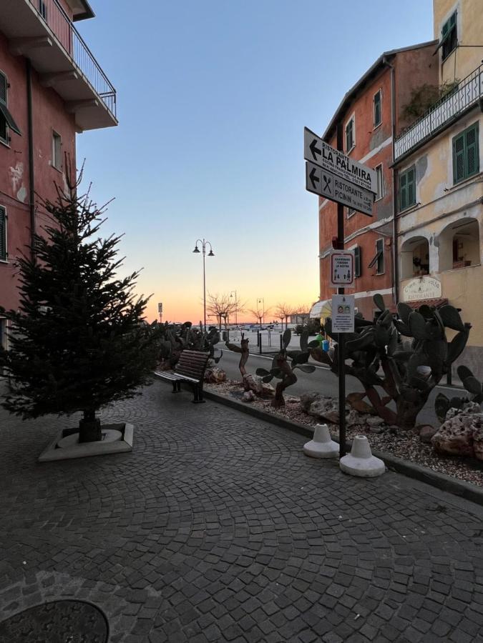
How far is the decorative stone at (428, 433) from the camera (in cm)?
485.5
